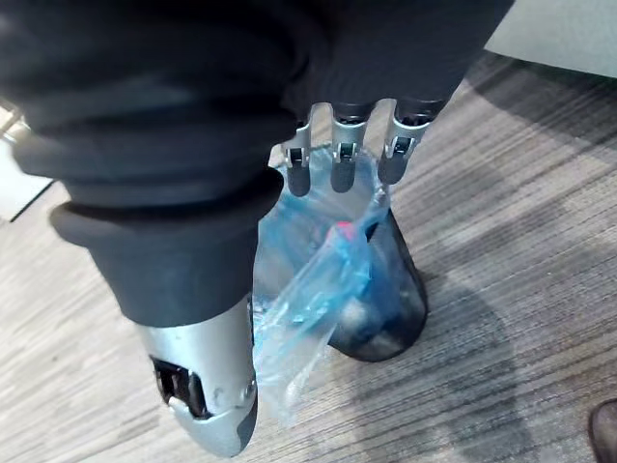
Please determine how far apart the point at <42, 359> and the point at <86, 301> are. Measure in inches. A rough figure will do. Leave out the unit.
10
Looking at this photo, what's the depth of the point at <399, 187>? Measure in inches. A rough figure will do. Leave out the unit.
23
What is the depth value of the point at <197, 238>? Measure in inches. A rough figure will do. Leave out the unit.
2
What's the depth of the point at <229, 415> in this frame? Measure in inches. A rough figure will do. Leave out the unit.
3
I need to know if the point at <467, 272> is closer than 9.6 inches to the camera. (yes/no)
no
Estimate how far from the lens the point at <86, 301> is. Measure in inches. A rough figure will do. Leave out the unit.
43
